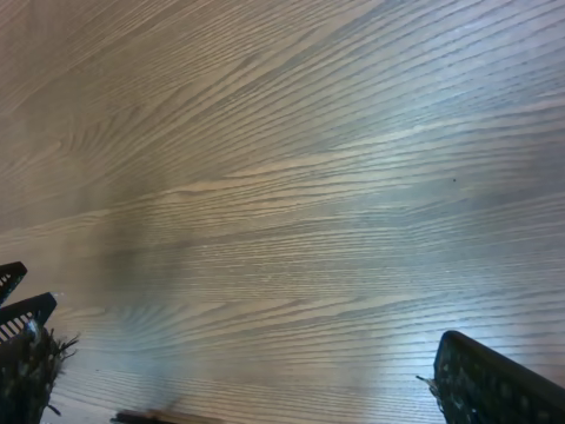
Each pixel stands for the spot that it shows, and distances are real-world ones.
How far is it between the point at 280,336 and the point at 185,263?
163mm

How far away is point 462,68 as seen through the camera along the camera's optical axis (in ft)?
1.12

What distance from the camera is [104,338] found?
0.64 m

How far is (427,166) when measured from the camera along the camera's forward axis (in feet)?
1.21

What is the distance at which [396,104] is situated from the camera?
369mm

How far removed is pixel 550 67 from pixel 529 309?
0.21 meters

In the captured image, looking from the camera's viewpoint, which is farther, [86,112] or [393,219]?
[86,112]

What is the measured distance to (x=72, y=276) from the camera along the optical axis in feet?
2.12

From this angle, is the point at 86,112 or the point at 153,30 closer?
the point at 153,30

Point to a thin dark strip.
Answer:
(150, 415)

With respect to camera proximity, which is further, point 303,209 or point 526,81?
point 303,209

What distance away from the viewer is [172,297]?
54.9 centimetres

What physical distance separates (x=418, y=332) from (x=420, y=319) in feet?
0.05

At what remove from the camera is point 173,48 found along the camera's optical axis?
0.46m

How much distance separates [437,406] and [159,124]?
1.524 ft

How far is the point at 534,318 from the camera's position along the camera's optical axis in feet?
1.18

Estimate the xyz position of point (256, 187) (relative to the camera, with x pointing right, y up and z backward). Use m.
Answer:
(-0.032, 0.029, -0.452)

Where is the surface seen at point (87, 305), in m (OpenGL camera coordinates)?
(-0.343, -0.164, -0.644)
